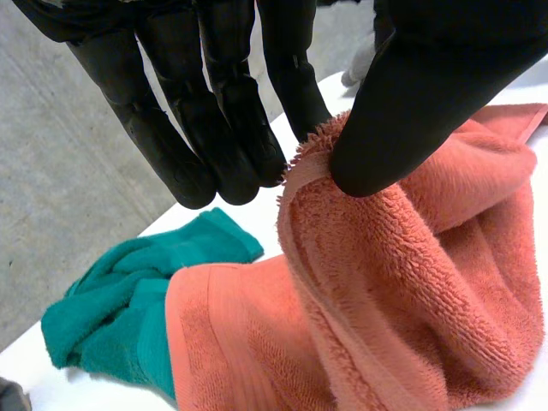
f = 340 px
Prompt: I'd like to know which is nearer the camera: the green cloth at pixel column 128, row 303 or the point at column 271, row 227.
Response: green cloth at pixel column 128, row 303

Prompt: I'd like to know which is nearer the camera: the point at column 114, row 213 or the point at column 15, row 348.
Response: point at column 15, row 348

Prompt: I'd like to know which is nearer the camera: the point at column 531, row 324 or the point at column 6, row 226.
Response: point at column 531, row 324

